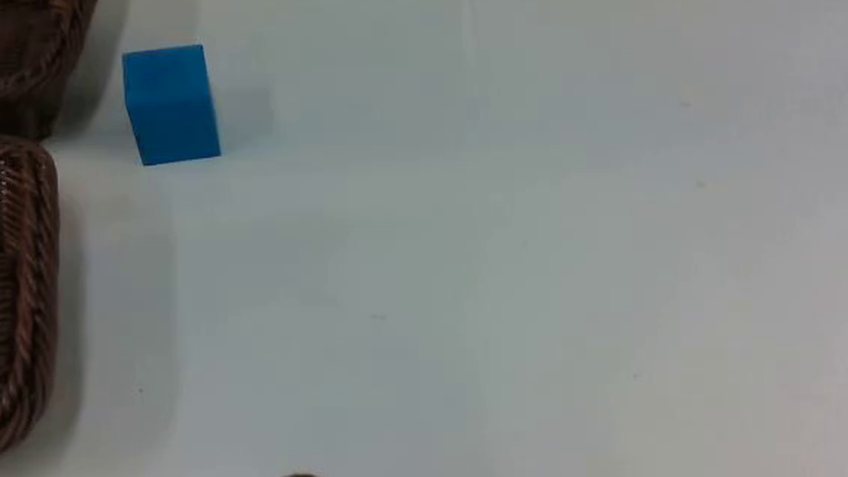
Measured across, the blue cube comes to 5.0 cm.
